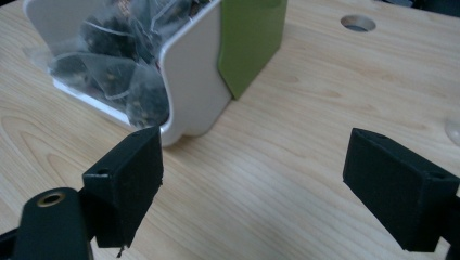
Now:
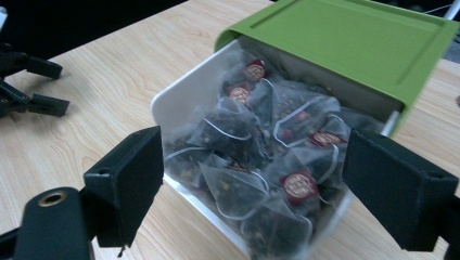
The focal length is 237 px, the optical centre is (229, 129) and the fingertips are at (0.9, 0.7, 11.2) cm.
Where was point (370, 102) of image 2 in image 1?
out of view
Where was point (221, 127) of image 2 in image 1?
[100, 24]
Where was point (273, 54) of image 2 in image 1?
out of view
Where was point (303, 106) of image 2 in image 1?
[174, 3]
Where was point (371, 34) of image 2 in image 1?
out of view
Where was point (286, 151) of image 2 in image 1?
[161, 40]
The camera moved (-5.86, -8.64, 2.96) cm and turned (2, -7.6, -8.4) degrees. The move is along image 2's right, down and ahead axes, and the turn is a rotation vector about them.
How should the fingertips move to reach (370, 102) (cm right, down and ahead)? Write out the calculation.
Match in image 1: out of view, so can't triangulate
Depth ≈ 17.1 cm
Right of the camera = (x − centre x) × depth / focal length = (370 − 229) × 17.1 / 237 = 10.2 cm
Down from the camera = (y − centre y) × depth / focal length = (102 − 129) × 17.1 / 237 = -1.9 cm
From the fingertips = (right, down, depth) − fingertips = (10.2, -1.9, 17.1) − (0.9, 0.7, 11.2) = (9.3, -2.6, 5.9) cm
Would the fingertips close on that exact spot? no
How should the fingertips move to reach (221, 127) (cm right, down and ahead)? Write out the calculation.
Match in image 1: (100, 24)
Lens distortion: small
Corrected for the turn = (100, 24) rotated by (-2, 7.6, 8.4) degrees = (154, 25)
Parallax in y = 25 − 127 = -102 px
Pixels from centre = 25 − 129 = -104 px
Depth = (focal length × move down − pixels from centre × move ahead) / parallax = (237 × (-8.64) − (-104) × 2.96) / (-102) = (-2047.68 − (-307.84)) / (-102) = -1739.84 / (-102) = 17.1 cm
Right of the camera = (x − centre x) × depth / focal length = (221 − 229) × 17.1 / 237 = -0.6 cm
Down from the camera = (y − centre y) × depth / focal length = (127 − 129) × 17.1 / 237 = -0.1 cm
From the fingertips = (right, down, depth) − fingertips = (-0.6, -0.1, 17.1) − (0.9, 0.7, 11.2) = (-1.5, -0.8, 5.9) cm
Would the fingertips close on that exact spot? no
